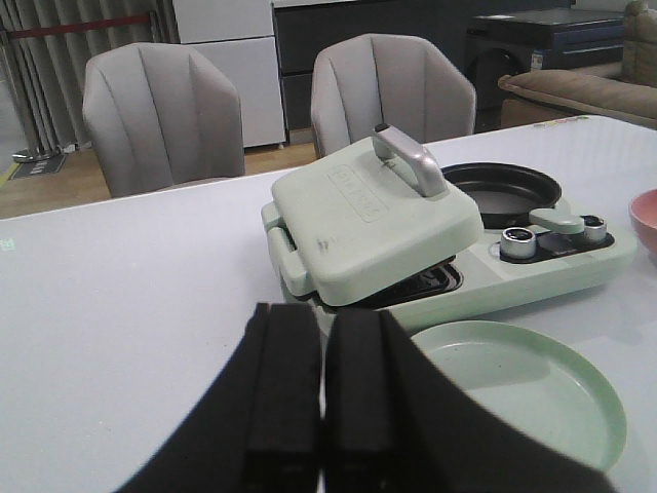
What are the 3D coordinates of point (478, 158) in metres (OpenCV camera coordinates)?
(0.279, -0.121, 0.944)

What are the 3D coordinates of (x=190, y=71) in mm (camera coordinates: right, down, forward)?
(-460, -504, 1676)

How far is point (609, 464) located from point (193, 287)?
1.495 ft

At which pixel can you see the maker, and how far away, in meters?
(411, 236), 0.438 meters

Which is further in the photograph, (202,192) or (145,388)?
(202,192)

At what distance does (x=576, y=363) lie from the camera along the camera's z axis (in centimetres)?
43.0

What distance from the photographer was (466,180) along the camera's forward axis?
69.4cm

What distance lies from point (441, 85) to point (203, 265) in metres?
1.008

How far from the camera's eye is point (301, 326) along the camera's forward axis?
0.105 metres

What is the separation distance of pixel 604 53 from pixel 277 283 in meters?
2.083

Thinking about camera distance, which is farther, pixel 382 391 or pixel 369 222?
pixel 369 222

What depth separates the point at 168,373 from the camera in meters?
0.483

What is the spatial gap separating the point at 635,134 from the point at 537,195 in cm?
52.6

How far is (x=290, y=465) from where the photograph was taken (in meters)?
0.073

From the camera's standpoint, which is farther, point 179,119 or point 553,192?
point 179,119

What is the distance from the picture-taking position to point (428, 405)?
2.96 inches

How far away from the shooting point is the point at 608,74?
1924mm

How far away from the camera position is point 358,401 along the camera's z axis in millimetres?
85
